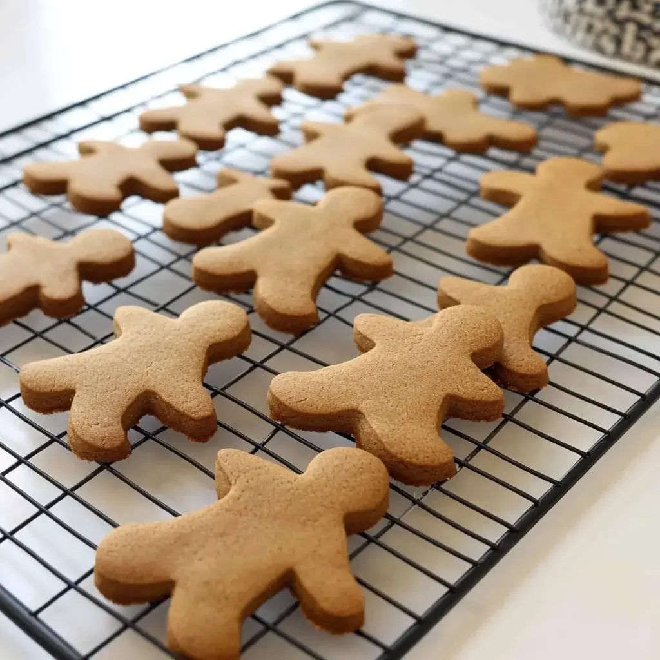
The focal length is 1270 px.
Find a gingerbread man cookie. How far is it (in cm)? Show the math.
Location: (401, 388)
Edge pixels: (274, 417), (497, 358)
Size in the image = sqrt((497 - 274)^2 + (417 - 358)^2) = 231 px
Physical size ≈ 8.0 cm
Depth = focal length * physical size / size in the image = 1270 * 8.0 / 231 = 44.0 cm
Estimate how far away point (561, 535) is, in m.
0.419
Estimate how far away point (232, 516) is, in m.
0.394
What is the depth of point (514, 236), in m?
0.527
